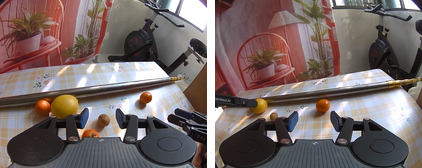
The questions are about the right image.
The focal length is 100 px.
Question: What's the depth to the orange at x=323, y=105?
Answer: about 26 cm

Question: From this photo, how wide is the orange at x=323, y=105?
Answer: about 4 cm

